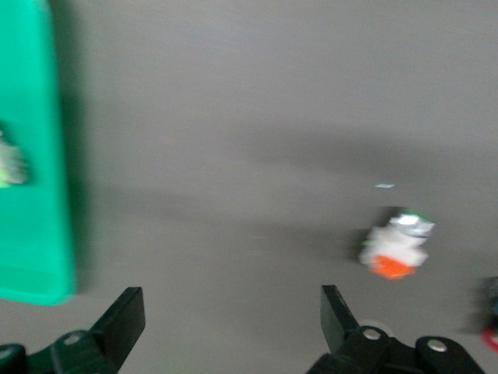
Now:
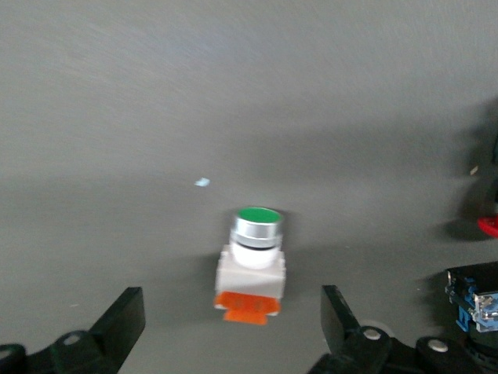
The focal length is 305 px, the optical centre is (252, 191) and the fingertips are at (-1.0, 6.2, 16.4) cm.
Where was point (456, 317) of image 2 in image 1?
[491, 317]
